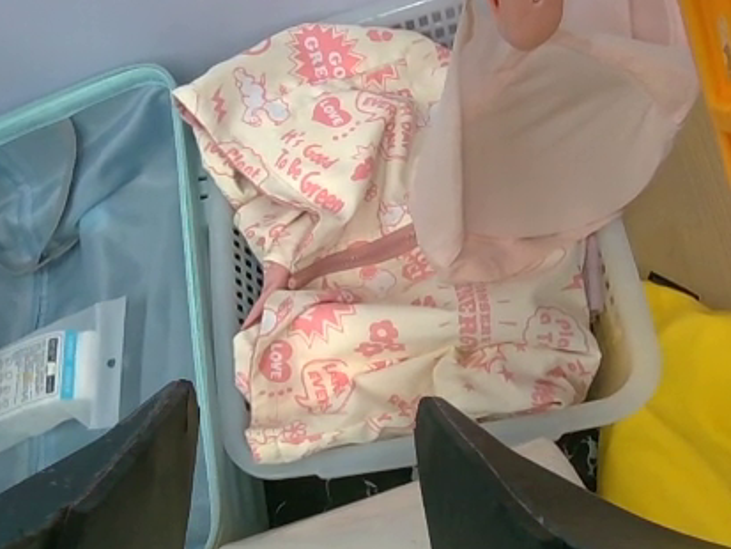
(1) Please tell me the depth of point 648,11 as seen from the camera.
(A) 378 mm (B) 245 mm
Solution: A
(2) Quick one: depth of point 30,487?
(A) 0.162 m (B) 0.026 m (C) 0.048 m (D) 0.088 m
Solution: D
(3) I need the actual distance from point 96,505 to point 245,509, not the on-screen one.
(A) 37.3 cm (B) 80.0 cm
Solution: A
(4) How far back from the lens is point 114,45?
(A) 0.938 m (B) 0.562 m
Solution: B
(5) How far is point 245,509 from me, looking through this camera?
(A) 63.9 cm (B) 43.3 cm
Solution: B
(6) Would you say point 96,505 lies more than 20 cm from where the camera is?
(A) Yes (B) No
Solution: B
